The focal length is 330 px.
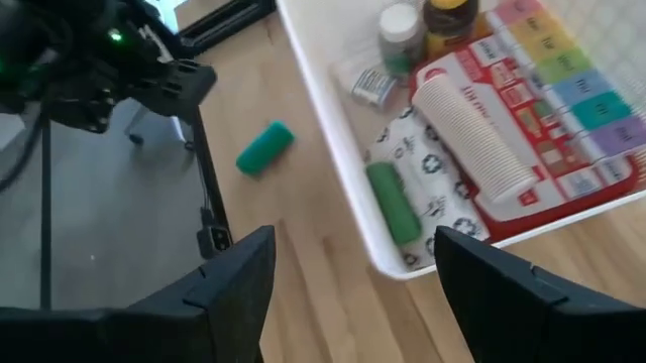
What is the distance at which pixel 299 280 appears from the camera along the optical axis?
478mm

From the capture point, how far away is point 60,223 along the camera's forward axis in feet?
6.74

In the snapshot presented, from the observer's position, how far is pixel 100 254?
1.86 metres

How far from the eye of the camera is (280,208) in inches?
20.75

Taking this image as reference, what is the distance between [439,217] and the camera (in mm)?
360

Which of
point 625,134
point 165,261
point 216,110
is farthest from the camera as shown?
point 165,261

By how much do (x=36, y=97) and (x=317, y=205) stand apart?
346 mm

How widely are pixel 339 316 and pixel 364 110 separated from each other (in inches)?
12.10

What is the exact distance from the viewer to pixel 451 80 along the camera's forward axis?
16.34 inches

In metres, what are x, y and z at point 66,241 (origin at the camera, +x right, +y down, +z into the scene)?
(-1.610, 0.361, 1.984)

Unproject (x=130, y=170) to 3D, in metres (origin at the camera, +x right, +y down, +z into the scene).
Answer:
(-1.215, -0.072, 1.993)

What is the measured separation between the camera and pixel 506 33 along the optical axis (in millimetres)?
391

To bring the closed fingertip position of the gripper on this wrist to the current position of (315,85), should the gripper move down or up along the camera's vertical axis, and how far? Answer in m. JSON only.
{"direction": "up", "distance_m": 0.121}

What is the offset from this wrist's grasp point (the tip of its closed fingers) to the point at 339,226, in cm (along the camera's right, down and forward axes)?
(0.5, 4.6, 37.8)

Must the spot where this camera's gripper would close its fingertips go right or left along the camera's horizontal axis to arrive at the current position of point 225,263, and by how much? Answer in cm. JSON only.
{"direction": "left", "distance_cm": 3.5}

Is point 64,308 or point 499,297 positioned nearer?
point 499,297

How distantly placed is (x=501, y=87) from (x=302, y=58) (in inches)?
9.50

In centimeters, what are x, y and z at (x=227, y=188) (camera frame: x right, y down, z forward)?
(-17.7, 0.9, 57.1)

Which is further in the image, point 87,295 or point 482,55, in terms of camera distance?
point 87,295

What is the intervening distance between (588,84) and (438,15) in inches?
7.42

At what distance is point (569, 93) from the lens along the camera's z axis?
346 millimetres

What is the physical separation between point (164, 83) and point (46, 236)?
243.1 cm

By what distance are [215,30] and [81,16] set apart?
1.542ft

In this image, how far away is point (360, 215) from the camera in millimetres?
265

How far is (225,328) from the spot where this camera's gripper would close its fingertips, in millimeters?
54

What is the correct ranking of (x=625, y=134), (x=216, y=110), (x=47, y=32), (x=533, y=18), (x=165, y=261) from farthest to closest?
(x=165, y=261), (x=216, y=110), (x=533, y=18), (x=625, y=134), (x=47, y=32)

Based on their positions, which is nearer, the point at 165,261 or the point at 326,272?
the point at 326,272
